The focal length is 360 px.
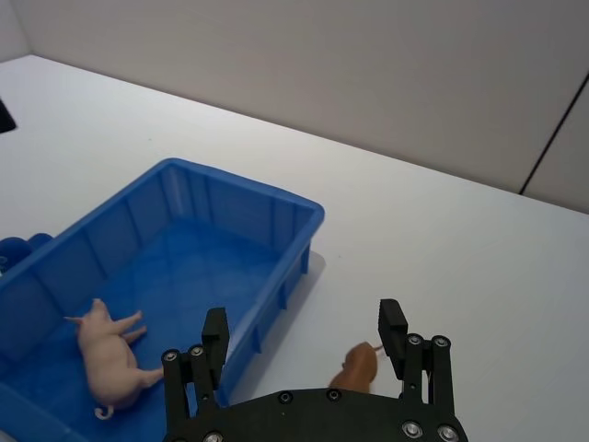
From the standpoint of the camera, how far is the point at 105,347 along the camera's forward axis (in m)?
0.256

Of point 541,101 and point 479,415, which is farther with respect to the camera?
point 541,101

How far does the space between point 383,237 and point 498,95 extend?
8.66 inches

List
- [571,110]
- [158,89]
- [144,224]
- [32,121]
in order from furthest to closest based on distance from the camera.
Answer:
[158,89]
[32,121]
[571,110]
[144,224]

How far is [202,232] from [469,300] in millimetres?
275

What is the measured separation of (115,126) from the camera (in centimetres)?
56.2

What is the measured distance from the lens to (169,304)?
0.320m

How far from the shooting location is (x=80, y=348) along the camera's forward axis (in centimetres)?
26.2

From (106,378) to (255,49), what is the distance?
1.545ft

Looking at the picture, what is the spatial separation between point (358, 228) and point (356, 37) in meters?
0.249

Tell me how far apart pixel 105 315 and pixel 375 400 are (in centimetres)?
24.5

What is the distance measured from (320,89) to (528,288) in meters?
0.364

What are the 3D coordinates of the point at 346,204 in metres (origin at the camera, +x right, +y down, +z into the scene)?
(0.065, -0.020, 0.442)

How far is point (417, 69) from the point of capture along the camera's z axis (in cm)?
44.9

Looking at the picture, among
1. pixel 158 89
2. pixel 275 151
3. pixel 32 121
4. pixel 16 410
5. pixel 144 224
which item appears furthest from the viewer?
pixel 158 89

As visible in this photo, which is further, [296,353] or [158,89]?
[158,89]

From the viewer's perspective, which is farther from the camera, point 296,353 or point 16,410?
point 296,353

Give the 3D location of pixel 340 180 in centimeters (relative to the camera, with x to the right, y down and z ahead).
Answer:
(6.2, -5.3, 47.8)

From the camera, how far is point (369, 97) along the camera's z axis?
49.9 cm

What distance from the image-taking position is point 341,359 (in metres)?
0.293

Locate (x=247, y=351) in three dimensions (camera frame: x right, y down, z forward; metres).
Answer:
(-0.034, 0.097, 0.270)

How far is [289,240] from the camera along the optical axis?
14.08 inches

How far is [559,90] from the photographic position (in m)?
0.395
